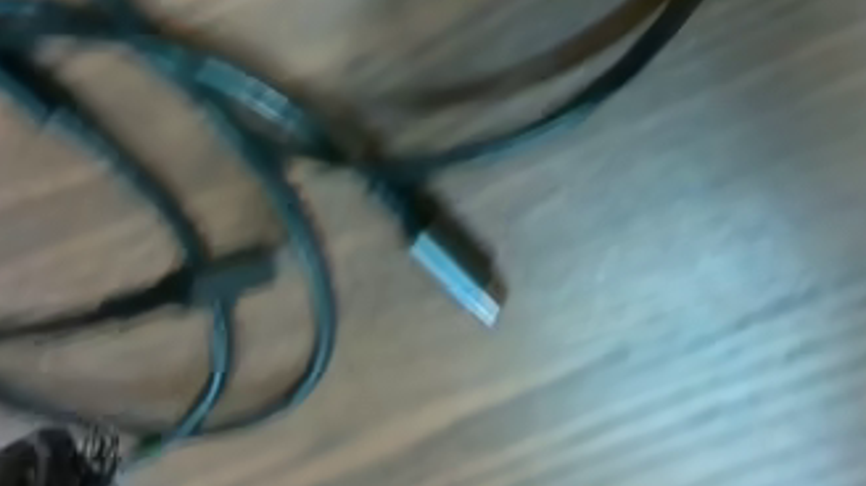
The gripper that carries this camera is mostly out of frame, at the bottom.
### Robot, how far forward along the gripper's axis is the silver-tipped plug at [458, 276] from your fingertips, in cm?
10.0 centimeters.

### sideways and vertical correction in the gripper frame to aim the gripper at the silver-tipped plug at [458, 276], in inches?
Left: 0.7 inches; down: 1.4 inches.

